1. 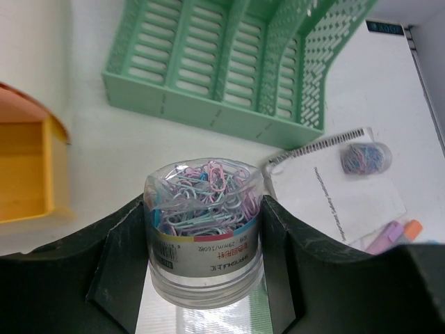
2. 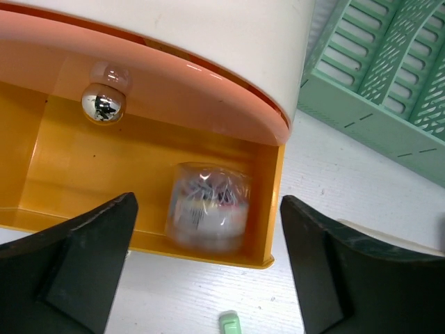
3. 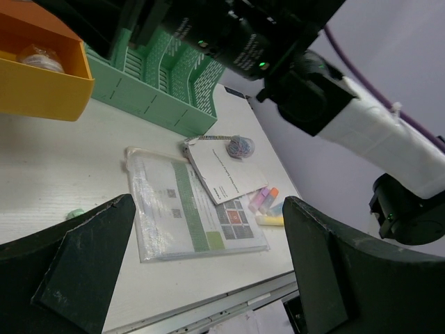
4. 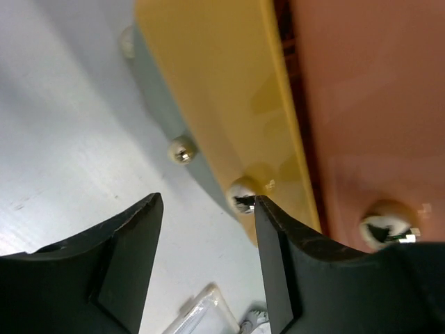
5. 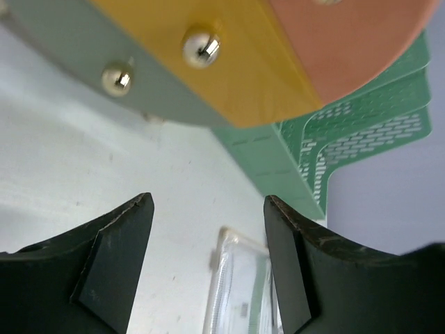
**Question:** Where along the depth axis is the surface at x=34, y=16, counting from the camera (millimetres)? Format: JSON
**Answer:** {"answer_mm": 173}

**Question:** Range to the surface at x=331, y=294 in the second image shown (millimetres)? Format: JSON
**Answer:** {"answer_mm": 84}

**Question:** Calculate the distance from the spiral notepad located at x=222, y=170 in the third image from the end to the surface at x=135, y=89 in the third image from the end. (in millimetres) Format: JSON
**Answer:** {"answer_mm": 281}

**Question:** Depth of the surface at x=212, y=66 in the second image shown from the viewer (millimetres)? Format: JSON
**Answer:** {"answer_mm": 122}

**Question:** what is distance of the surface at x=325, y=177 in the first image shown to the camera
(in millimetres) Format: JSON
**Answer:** {"answer_mm": 480}

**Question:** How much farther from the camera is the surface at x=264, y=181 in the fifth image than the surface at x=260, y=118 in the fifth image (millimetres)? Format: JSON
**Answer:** {"answer_mm": 226}

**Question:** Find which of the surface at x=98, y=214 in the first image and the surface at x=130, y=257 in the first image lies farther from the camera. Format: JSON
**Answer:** {"answer": "surface at x=98, y=214 in the first image"}

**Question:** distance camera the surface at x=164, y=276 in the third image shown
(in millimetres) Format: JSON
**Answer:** {"answer_mm": 450}

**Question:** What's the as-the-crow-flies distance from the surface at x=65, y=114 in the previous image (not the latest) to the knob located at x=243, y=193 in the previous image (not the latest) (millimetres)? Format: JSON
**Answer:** {"answer_mm": 156}

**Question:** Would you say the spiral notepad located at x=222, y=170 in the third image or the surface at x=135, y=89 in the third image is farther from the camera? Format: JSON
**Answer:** {"answer": "spiral notepad located at x=222, y=170 in the third image"}

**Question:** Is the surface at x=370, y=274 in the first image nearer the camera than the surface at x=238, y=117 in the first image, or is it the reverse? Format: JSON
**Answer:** {"answer": "surface at x=370, y=274 in the first image"}

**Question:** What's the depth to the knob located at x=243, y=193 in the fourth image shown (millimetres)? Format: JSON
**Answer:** {"answer_mm": 151}

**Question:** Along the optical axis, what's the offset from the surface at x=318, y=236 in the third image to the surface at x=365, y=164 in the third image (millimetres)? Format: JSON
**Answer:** {"answer_mm": 745}

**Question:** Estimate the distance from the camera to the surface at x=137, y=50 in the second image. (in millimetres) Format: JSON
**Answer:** {"answer_mm": 111}

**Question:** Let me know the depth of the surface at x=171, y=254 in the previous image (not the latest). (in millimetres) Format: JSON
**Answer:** {"answer_mm": 324}

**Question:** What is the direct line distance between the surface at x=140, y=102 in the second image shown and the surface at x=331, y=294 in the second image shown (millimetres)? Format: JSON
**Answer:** {"answer_mm": 132}

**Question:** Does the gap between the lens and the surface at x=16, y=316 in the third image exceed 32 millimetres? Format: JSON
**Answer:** {"answer": true}

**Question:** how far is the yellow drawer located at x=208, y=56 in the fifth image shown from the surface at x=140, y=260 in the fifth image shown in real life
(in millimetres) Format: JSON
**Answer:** {"answer_mm": 113}

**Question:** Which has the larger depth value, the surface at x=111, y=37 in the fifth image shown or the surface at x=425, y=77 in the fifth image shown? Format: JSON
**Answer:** {"answer": "surface at x=425, y=77 in the fifth image shown"}

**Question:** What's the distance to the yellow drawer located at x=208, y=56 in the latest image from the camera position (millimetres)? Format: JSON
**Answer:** {"answer_mm": 152}

